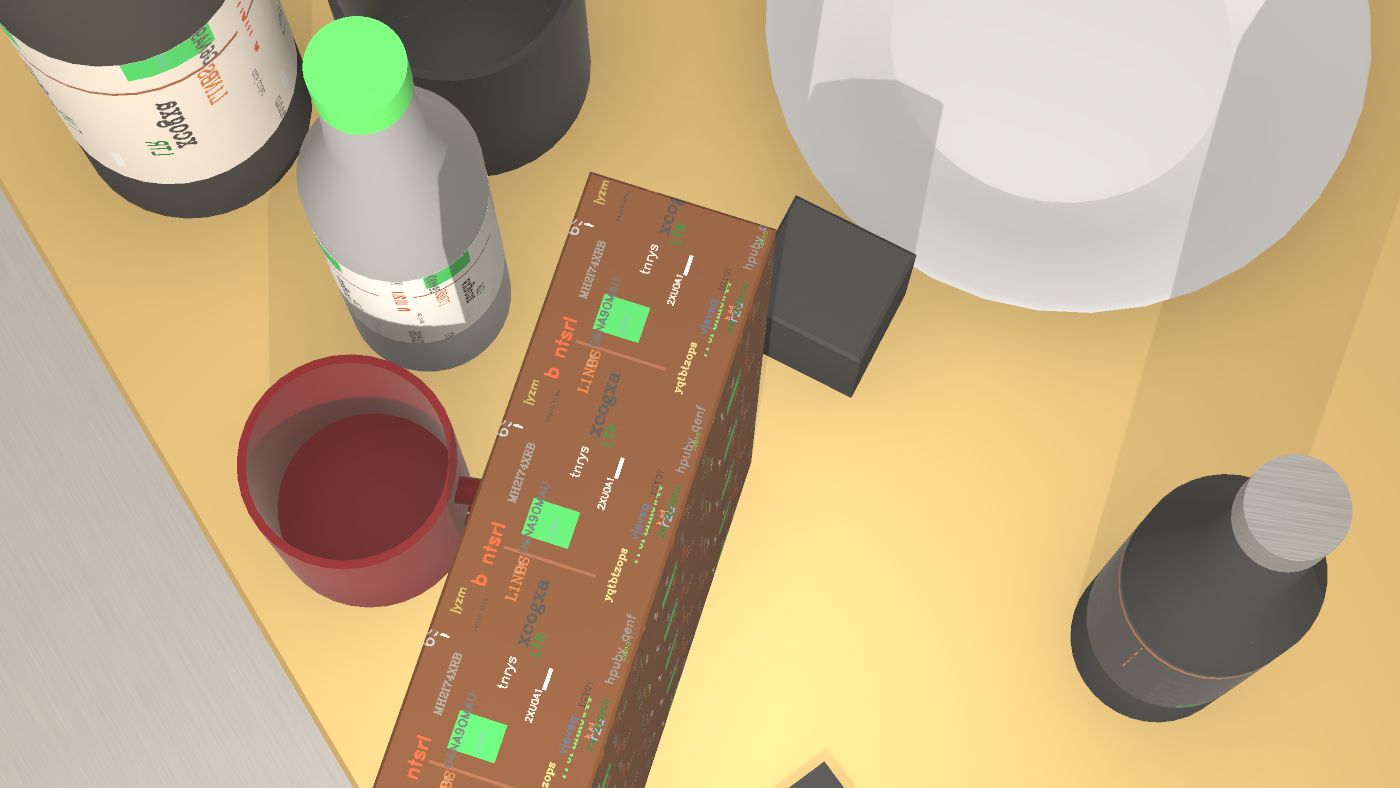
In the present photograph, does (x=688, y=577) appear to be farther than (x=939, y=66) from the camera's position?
No

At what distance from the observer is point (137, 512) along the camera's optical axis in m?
1.741

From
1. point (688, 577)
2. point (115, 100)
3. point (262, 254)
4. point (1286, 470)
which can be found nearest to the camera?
point (1286, 470)

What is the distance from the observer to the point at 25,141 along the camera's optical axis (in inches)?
39.19

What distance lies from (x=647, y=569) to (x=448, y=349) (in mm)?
293

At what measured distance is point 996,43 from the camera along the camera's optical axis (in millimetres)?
1003

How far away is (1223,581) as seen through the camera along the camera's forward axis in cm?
77.4

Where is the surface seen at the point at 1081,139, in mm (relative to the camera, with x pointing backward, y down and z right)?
(-994, -95, 143)

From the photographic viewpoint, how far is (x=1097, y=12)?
1.006m

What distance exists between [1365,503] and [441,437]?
1.102 feet

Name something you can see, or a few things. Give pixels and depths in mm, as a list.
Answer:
- bottle [400,202]: 817 mm
- mug [356,479]: 960 mm

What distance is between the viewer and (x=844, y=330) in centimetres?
92.5

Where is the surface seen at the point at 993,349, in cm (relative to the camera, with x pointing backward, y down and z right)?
(-97.8, -1.6, 10.8)

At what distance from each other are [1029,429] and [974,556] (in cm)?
5.2

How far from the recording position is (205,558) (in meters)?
1.734

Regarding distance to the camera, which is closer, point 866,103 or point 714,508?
point 714,508

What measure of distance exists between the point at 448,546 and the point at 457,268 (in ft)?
0.359

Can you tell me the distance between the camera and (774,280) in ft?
3.049
